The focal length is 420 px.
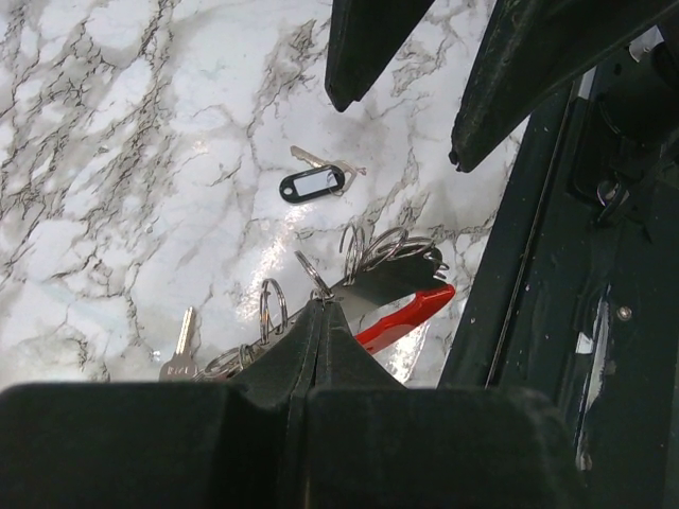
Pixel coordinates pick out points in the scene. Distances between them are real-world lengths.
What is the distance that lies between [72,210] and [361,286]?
212 millimetres

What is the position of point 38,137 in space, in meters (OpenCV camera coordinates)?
(-0.208, -0.084, 0.281)

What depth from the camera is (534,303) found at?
30.3 centimetres

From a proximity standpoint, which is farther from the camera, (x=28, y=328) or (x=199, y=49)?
(x=199, y=49)

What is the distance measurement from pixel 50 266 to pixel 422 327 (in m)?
0.240

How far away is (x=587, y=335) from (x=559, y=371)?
0.037 meters

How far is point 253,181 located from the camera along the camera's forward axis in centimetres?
29.7

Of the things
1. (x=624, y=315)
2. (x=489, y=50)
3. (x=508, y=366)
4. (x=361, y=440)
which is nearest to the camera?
(x=361, y=440)

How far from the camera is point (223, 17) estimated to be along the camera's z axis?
1.130 feet

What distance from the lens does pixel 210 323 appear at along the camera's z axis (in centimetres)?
25.8

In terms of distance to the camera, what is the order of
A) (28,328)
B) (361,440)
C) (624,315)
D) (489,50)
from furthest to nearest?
1. (624,315)
2. (28,328)
3. (489,50)
4. (361,440)

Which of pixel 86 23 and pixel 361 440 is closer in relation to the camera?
pixel 361 440

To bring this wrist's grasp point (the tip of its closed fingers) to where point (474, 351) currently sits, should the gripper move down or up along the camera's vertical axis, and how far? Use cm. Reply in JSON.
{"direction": "down", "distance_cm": 4.4}

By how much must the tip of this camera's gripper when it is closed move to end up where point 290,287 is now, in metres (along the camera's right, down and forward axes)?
(-0.028, 0.000, 0.126)

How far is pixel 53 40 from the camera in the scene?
0.310 meters

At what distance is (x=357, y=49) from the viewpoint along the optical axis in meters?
0.125

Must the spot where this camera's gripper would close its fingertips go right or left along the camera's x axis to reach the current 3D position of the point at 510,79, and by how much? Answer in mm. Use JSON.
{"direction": "right", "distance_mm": 46}

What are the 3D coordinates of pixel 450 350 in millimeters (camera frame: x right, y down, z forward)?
(73, 61, 279)

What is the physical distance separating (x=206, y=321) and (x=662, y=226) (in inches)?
14.46

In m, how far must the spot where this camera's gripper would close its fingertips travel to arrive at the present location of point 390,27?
0.097

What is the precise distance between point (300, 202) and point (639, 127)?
288mm

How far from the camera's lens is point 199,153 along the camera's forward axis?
298mm

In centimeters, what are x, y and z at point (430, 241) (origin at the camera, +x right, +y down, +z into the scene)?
(6.3, -1.3, 29.8)

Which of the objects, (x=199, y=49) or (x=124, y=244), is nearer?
(x=124, y=244)

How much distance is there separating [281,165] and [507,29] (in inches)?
9.07

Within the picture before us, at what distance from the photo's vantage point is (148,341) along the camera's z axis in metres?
0.248

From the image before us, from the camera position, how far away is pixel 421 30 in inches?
14.89
